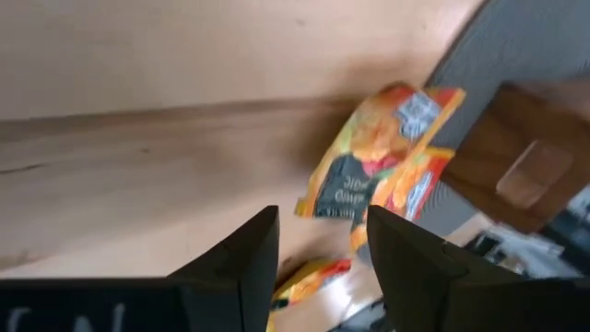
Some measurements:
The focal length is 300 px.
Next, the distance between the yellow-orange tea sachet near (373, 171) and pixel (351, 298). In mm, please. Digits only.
257
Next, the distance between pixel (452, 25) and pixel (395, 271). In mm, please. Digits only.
100
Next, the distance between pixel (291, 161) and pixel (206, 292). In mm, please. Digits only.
80
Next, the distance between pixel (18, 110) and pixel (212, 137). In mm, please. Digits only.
44
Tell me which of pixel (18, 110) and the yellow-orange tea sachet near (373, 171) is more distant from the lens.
yellow-orange tea sachet near (373, 171)
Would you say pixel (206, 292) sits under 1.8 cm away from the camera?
no
